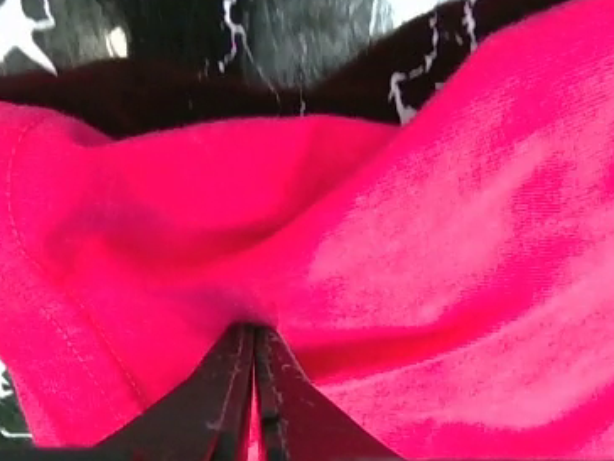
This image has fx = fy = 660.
- distance from the spot at [265, 343] to the spot at [297, 409]?
[A] 3.2 cm
[B] 1.5 cm
[C] 0.7 cm
- A
- Between the spot at [54, 83] and the spot at [44, 130], how far is it?
- 1.1 cm
- Okay, the spot at [297, 409] versus the spot at [554, 262]: which one's closer to the camera?
[A] the spot at [554, 262]
[B] the spot at [297, 409]
- B
- What's the distance from my viewpoint to the spot at [265, 343]?
[A] 12.1 cm
[B] 7.9 cm
- A
- the depth at the spot at [54, 83]?
[A] 11.9 cm
[B] 6.0 cm
[C] 3.0 cm
- A
- depth from camera for the spot at [478, 49]
[A] 18.8 cm
[B] 11.8 cm
- B
- Could you check which is nearer to the camera, the spot at [483, 338] or the spot at [44, 130]?
[A] the spot at [44, 130]
[B] the spot at [483, 338]
- A
